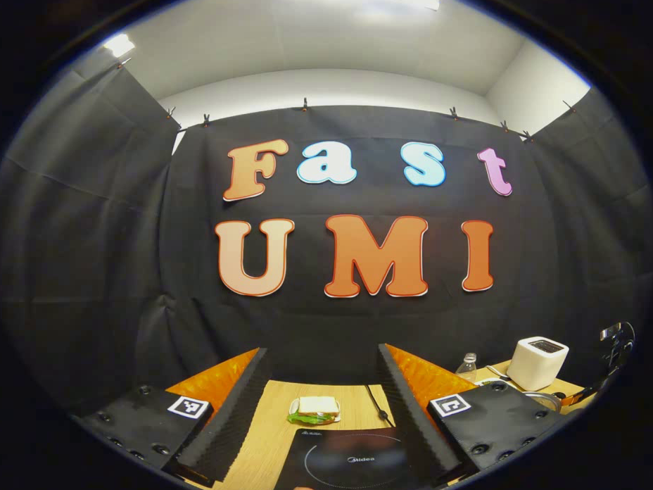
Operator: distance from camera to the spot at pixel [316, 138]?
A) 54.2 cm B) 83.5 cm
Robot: B
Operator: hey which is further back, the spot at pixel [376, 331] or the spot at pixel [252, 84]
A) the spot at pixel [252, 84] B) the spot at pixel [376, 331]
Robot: A
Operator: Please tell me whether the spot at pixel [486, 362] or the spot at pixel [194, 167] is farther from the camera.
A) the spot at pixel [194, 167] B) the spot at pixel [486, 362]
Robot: A
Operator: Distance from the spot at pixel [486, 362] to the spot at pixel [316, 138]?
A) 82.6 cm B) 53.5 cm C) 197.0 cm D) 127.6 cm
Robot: D
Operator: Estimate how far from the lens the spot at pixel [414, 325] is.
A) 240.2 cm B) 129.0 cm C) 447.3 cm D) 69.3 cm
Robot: D
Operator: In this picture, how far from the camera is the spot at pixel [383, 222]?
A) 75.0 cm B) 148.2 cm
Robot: A
